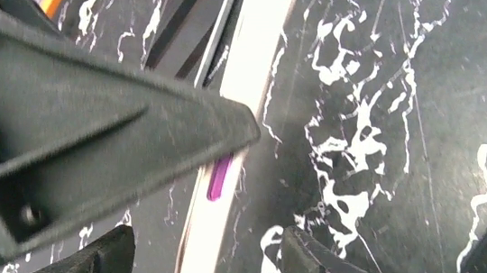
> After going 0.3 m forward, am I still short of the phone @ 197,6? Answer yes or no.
no
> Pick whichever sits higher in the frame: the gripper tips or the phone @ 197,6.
the phone @ 197,6
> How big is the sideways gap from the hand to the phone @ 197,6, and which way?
0.012 m left
